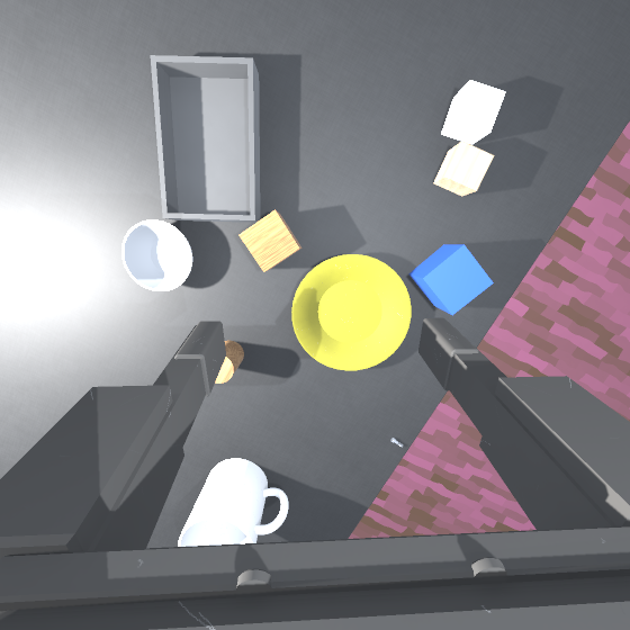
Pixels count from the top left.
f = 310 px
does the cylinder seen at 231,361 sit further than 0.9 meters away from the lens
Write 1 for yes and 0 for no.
0
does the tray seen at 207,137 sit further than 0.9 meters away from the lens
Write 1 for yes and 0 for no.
0
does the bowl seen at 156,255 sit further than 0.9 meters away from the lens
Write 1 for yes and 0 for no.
0
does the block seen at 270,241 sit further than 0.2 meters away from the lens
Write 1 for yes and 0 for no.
1
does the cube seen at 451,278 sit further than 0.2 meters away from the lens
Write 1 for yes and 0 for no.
1
